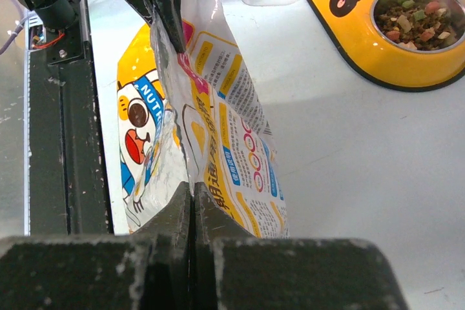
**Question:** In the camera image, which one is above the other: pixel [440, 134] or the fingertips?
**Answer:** In the camera image, pixel [440, 134] is above the fingertips.

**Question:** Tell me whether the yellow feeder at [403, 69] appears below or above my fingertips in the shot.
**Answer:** In the shot, the yellow feeder at [403, 69] is above the fingertips.

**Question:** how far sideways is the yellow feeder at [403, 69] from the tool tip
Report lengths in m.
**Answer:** Something like 0.322 m to the right.

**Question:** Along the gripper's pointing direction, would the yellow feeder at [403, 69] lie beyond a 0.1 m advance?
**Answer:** yes

